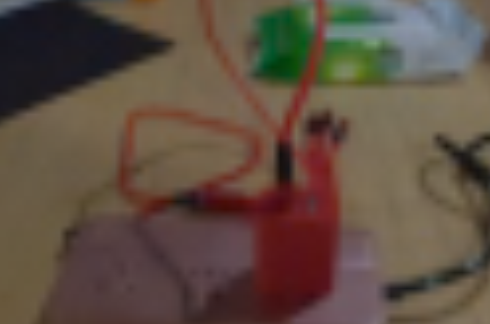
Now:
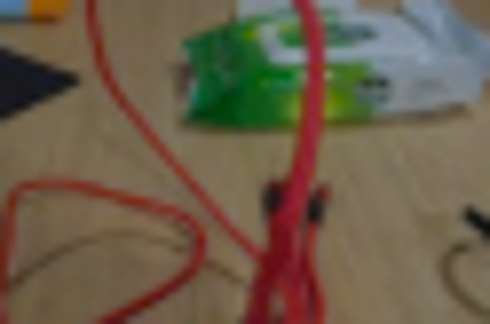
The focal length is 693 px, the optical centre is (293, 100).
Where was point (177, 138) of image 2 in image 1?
[248, 84]
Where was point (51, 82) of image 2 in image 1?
[152, 45]
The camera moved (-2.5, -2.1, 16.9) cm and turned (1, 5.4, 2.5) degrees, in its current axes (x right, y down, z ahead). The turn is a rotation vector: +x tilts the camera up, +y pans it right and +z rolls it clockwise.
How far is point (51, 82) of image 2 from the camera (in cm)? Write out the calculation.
In image 1: (152, 45)
Lens distortion: too large to triangulate
Depth ~ 48.8 cm
